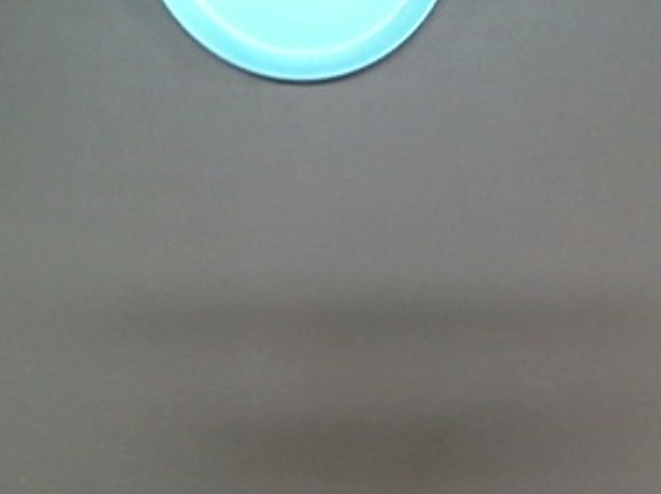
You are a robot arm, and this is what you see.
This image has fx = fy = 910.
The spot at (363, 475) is 0.0 cm above the table.
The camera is 57.5 cm above the table.
